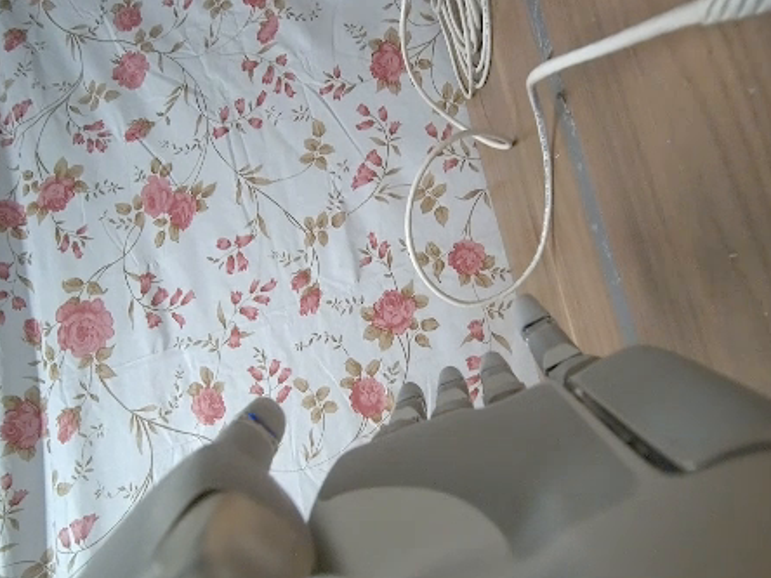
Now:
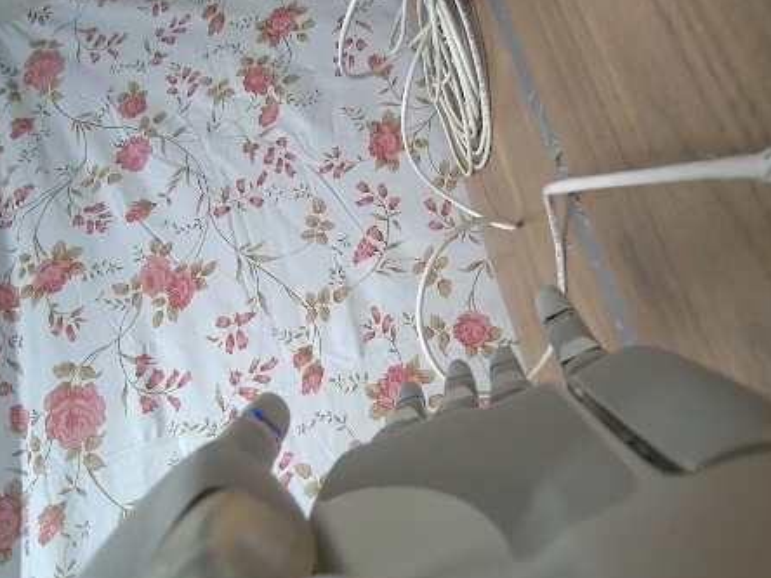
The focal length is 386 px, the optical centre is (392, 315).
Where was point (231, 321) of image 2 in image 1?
[232, 243]
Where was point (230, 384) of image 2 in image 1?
[231, 303]
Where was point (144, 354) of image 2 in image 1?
[148, 273]
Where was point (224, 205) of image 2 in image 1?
[223, 126]
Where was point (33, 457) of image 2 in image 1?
[49, 365]
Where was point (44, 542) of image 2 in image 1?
[63, 440]
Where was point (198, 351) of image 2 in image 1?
[200, 271]
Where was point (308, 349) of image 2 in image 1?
[306, 272]
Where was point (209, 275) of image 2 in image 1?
[209, 196]
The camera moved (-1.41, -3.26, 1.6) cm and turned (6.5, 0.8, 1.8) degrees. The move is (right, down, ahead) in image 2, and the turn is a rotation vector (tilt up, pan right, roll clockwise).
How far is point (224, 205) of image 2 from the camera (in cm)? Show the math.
Match in image 1: (223, 126)
Lens distortion: small, but non-square pixels can throw off triangulation
Depth by eye: about 58.7 cm
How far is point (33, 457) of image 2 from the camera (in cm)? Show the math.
Match in image 1: (49, 365)
Lens distortion: small, but non-square pixels can throw off triangulation
Depth by eye: about 51.4 cm
